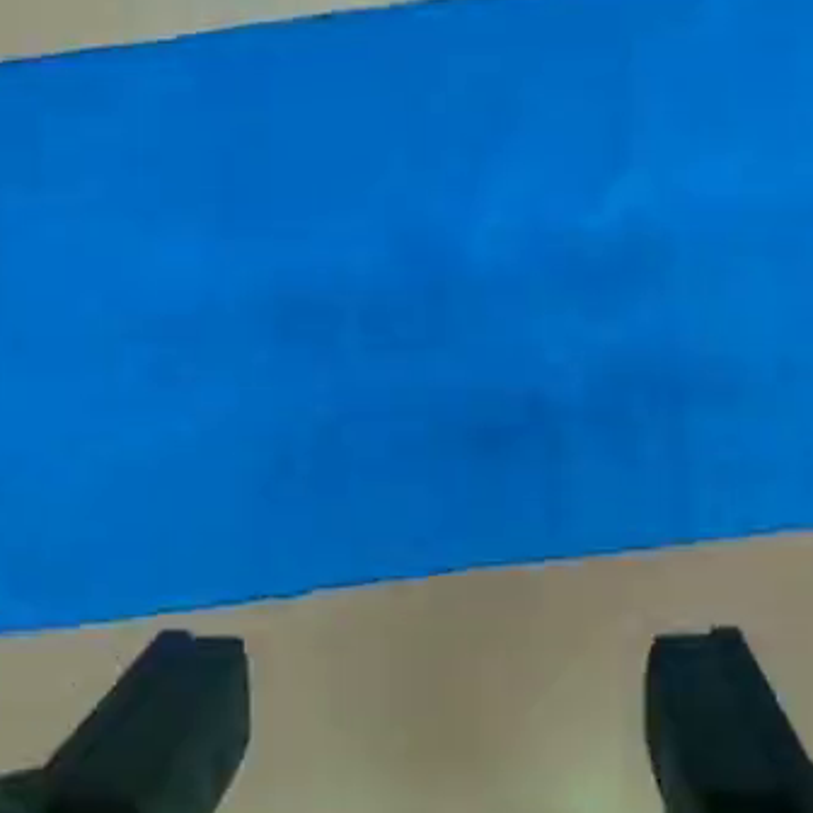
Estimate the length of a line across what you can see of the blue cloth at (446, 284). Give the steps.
True size ≈ 34.1 cm
Edge pixels: (410, 6), (483, 565)
Size in pixels = √((483 - 410)² + (565 - 6)²) = 564 px
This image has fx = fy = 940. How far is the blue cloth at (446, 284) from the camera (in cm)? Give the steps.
Distance from the camera = focal length · true size / size in pixels = 940 · 34.1 / 564 = 56.8 cm
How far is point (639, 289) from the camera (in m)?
0.558
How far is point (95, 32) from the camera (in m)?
0.515
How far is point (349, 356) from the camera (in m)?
0.562
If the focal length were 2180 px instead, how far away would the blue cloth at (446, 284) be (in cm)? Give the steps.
Distance from the camera = focal length · true size / size in pixels = 2180 · 34.1 / 564 = 131.8 cm
